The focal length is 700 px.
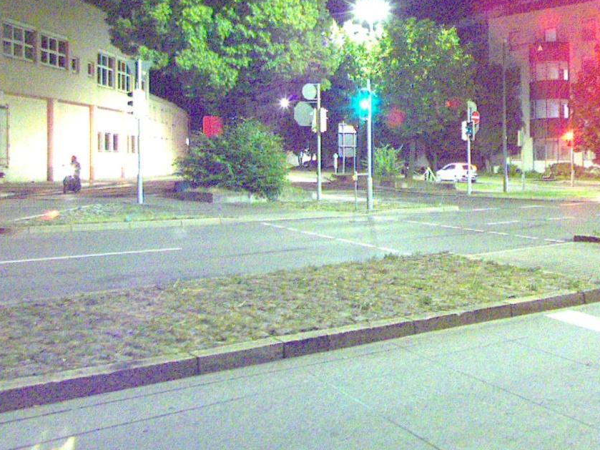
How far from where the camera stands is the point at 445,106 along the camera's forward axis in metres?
40.5

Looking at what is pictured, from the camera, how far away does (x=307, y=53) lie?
26.7 metres

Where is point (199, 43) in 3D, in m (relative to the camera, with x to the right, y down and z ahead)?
(-3.29, -5.70, 22.50)

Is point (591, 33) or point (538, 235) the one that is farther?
point (591, 33)

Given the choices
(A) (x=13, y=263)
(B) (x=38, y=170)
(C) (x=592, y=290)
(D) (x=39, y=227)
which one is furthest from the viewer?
(B) (x=38, y=170)

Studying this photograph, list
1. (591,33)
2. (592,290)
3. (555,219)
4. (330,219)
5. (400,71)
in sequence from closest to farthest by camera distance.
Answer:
(592,290)
(330,219)
(555,219)
(400,71)
(591,33)

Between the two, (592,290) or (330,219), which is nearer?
(592,290)

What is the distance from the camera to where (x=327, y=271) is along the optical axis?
311 inches

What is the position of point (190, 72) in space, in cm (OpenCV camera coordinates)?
(-356, -476, 2239)

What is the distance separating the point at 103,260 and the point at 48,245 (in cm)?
187

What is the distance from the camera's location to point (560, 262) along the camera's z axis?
9988 mm

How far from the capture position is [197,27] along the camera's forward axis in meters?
21.9

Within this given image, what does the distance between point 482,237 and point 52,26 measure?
36.1 metres

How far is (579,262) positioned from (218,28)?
14977 millimetres

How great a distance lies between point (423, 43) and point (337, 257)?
31.1 m

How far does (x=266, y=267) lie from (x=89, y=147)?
42.7 metres

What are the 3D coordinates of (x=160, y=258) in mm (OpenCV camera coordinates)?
(-1939, 443, 9703)

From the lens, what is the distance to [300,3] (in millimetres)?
23285

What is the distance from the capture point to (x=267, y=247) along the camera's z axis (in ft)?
36.4

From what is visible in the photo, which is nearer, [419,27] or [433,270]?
[433,270]

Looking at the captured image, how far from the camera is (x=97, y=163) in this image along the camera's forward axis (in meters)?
49.5

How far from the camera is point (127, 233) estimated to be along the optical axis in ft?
41.8

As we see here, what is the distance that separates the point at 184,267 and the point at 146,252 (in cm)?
165
